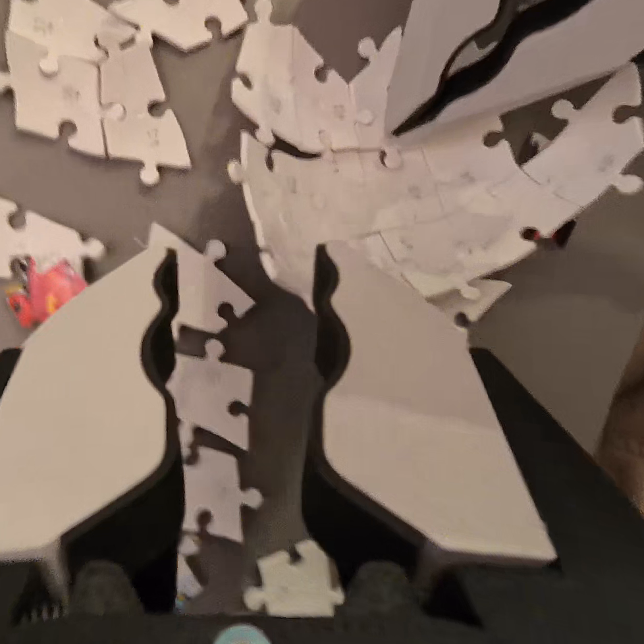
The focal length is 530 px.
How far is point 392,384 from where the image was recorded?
0.088 m

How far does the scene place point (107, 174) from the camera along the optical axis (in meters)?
0.155

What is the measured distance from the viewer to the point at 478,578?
0.212 feet

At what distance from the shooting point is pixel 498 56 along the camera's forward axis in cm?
15.1

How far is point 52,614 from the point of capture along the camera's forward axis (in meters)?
0.063

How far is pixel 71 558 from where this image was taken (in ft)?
0.198

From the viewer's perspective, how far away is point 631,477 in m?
0.256

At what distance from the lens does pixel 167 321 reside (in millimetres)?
97

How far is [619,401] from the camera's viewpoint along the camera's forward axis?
0.885ft
